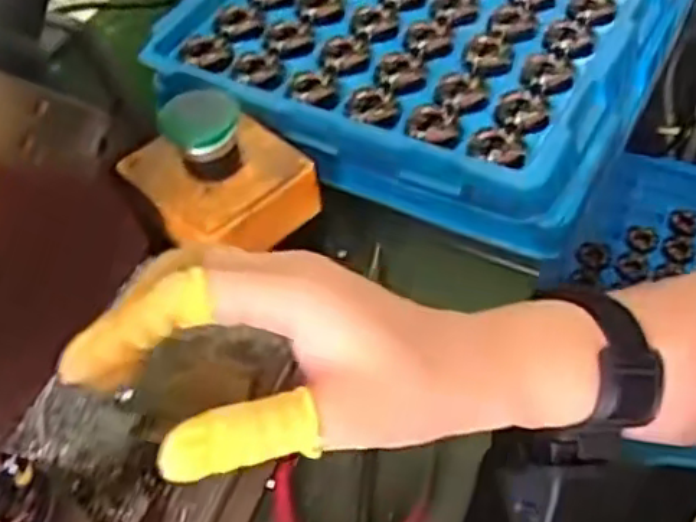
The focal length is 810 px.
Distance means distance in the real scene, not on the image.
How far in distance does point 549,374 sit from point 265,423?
112 mm

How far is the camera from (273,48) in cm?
51.0

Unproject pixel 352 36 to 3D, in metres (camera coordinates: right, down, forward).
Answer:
(0.003, -0.141, 0.509)

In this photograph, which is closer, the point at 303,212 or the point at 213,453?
the point at 213,453

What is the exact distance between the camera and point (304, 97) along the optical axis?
0.472 meters

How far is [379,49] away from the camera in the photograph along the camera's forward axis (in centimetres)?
49.9

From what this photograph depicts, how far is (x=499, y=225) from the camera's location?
1.389 feet

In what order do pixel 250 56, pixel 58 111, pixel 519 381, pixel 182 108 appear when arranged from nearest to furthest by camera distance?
pixel 58 111 → pixel 519 381 → pixel 182 108 → pixel 250 56

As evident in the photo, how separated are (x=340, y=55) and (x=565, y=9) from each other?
0.489ft

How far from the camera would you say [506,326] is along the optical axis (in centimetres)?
31.4

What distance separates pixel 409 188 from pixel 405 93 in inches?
2.65

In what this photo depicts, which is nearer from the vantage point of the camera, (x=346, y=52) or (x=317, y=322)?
(x=317, y=322)

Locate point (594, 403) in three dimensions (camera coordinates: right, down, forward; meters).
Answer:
(0.098, 0.056, 0.316)

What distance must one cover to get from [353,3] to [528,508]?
343mm

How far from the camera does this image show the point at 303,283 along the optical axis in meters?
0.284

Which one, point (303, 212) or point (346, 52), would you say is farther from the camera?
point (346, 52)

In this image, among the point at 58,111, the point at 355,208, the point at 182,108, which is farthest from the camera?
the point at 355,208

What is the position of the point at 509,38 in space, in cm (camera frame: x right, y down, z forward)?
(10.1, -14.0, 49.6)

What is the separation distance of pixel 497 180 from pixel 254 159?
0.409 feet

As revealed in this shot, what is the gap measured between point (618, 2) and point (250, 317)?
14.52 inches

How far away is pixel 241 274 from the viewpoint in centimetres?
28.3

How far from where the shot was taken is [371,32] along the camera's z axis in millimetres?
513

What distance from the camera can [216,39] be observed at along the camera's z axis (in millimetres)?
520
